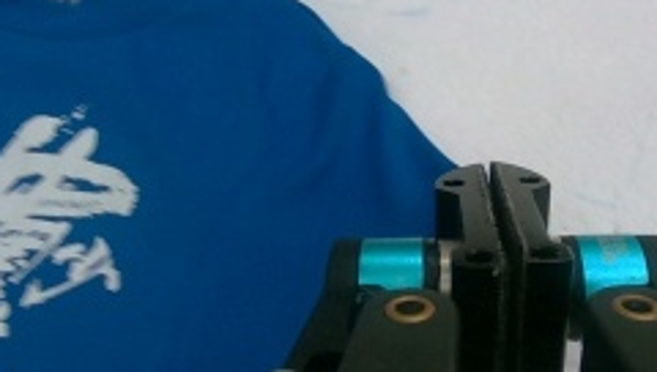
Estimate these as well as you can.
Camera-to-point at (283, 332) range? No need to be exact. It's roughly 155 millimeters from the lens.
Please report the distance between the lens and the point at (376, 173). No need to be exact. 173 millimeters or so.
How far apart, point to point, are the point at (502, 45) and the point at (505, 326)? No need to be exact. Approximately 133 millimeters.
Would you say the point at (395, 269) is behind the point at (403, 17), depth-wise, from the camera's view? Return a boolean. false
